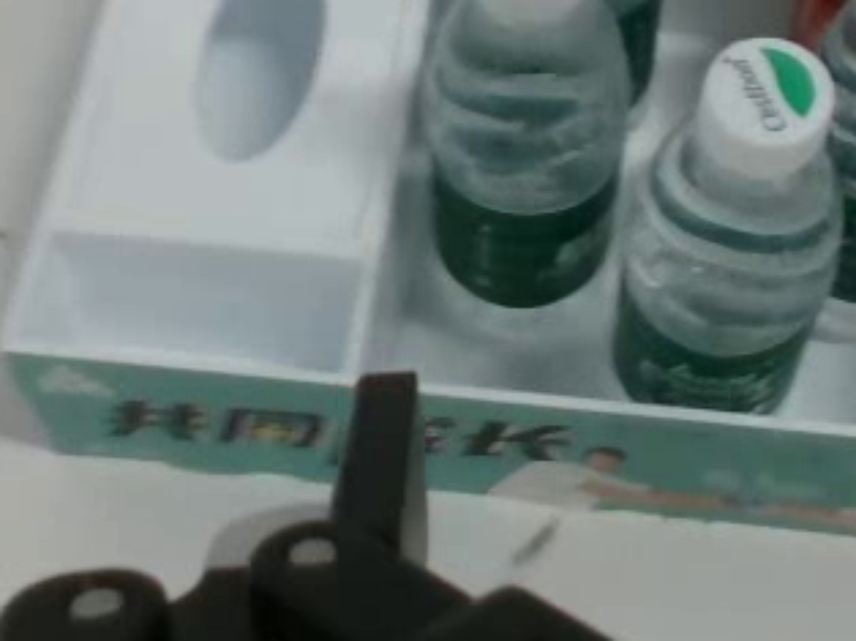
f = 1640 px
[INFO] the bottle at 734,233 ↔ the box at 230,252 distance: 16.4 centimetres.
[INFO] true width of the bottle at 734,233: 5.3 centimetres.
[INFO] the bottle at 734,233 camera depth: 42.1 centimetres.
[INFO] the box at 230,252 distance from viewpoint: 50.2 centimetres.
